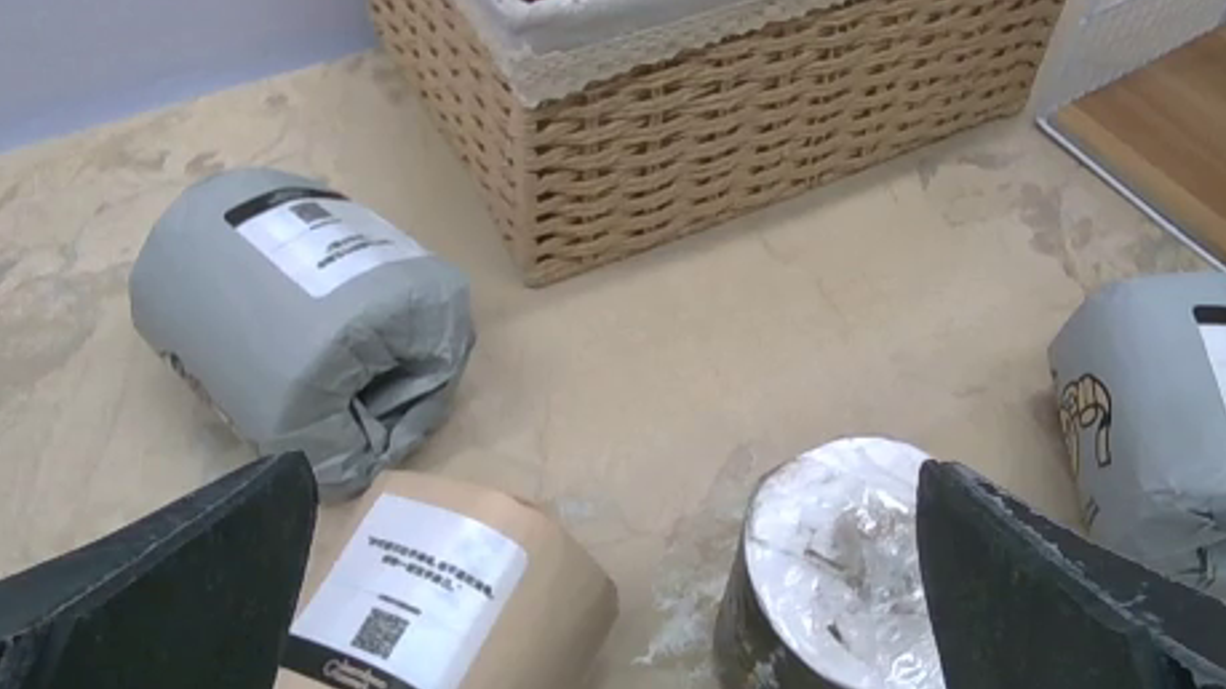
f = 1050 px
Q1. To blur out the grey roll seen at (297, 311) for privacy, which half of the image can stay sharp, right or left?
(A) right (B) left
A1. A

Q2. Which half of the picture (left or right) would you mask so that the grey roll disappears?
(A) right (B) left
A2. B

